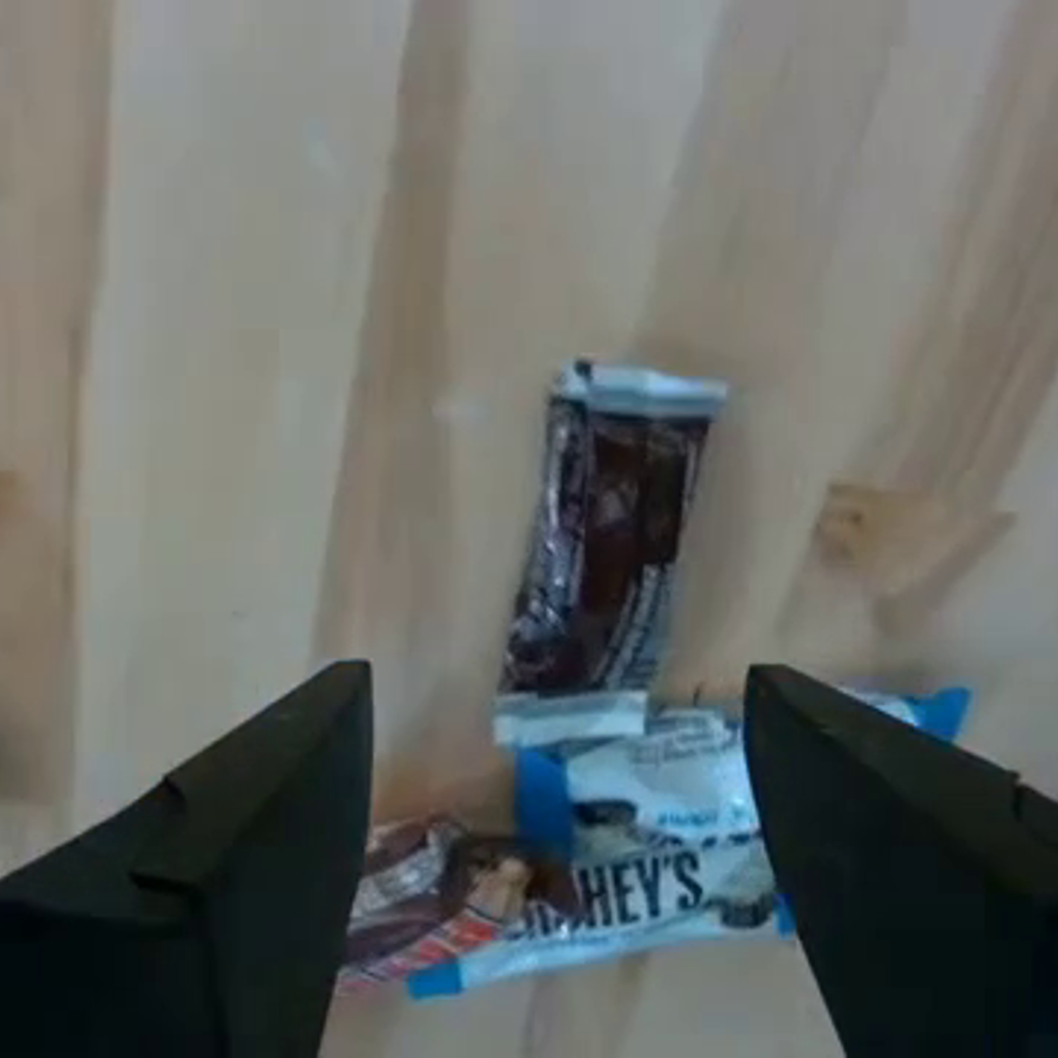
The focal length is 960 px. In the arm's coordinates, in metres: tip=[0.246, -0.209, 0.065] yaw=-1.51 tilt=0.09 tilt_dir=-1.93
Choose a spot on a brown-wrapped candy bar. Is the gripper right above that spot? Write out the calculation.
Brown-wrapped candy bar: pixel (601, 536)
Where the gripper would land: (499, 497)
Gap right in the picture ~ 0.017 m
Gap up in the picture ~ -0.004 m
Picture right, in the arm's axes = (cos(yaw), sin(yaw)) = (cos(-1.51), sin(-1.51)) = (0.061, -0.998)
Picture up, in the arm's axes = (-sin(yaw), cos(yaw)) = (0.998, 0.061)
Move = gap right * picture right + gap up * picture up = 0.017 * (0.061, -0.998) + (-0.004) * (0.998, 0.061) = (-0.003, -0.017) m
New position = tip + move = (0.246, -0.209) + (-0.003, -0.017) = (0.243, -0.226) m
Distance to move = sqrt((-0.003)**2 + (-0.017)**2) = 0.017 m
Lined up (within 0.02 m)? 0.017 < 0.02, so yes
